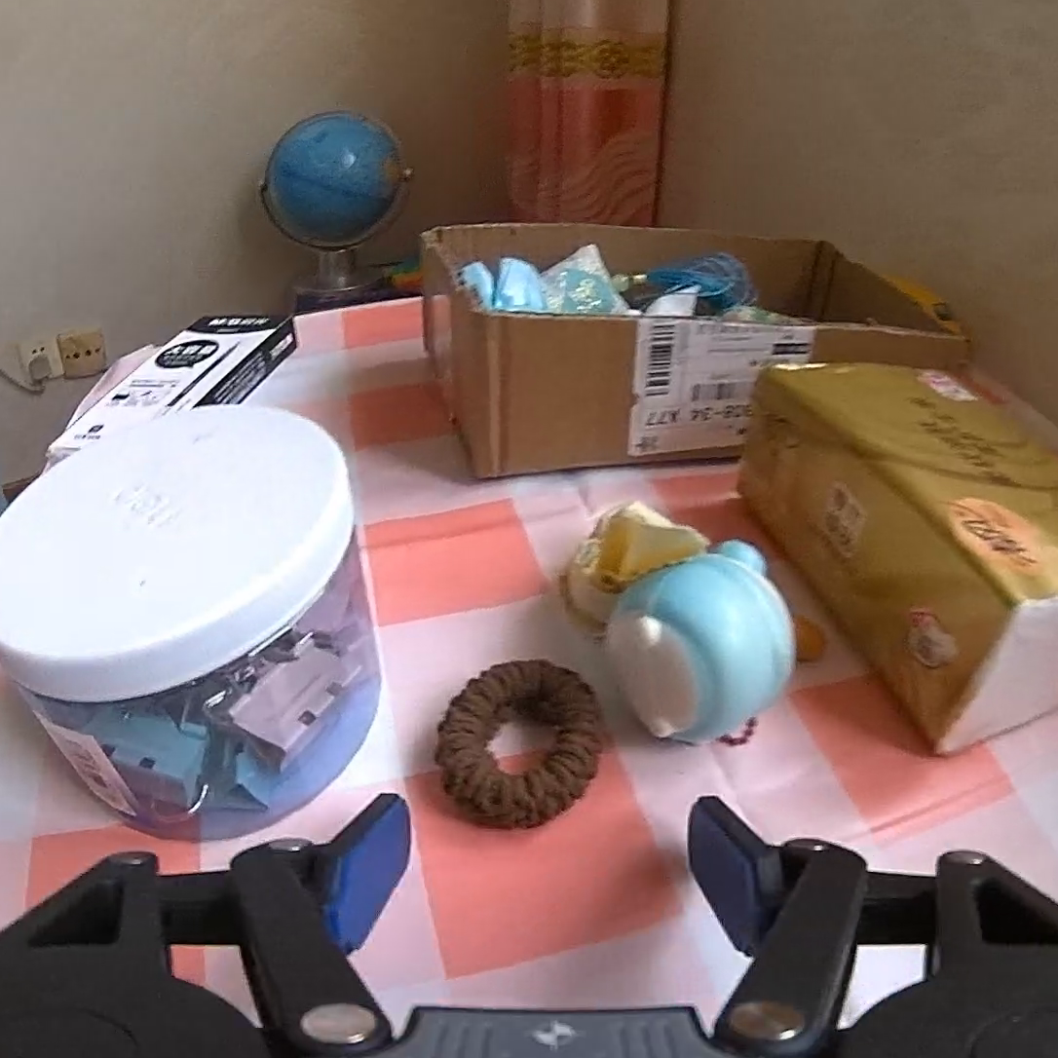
Locate the open cardboard box with one point. Not visible? Then just say 'n/a'.
Answer:
(562, 394)
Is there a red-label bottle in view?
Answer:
no
Give the pixel coordinates of a black-and-white carton. Not visible? Then just say 'n/a'.
Answer:
(211, 369)
Point to a white lid, then give the depth in millimeters. Not visible? Then just say 'n/a'.
Answer:
(172, 588), 130 mm
